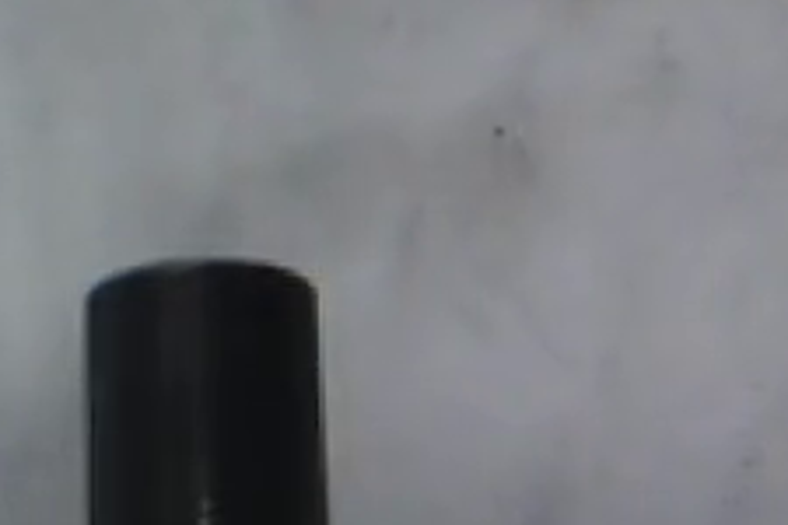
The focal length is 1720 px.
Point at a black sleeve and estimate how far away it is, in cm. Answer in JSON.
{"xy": [211, 488], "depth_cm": 11.6}
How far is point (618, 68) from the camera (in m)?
0.167
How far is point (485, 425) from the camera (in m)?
0.168
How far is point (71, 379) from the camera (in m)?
0.159
